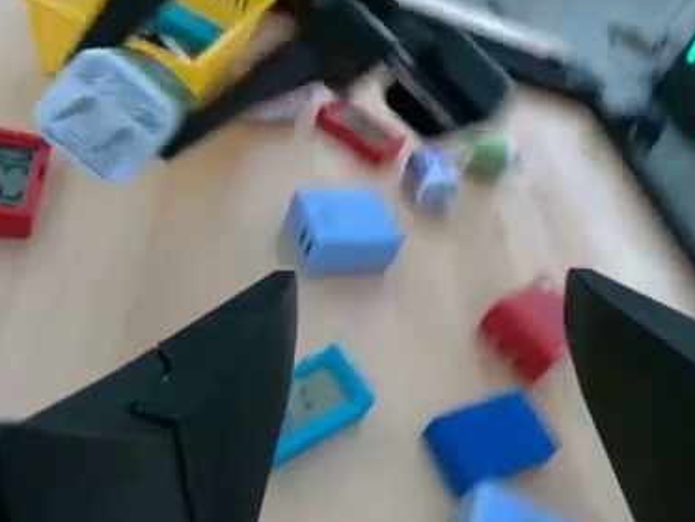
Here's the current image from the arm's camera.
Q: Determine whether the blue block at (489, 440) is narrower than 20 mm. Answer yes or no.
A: No
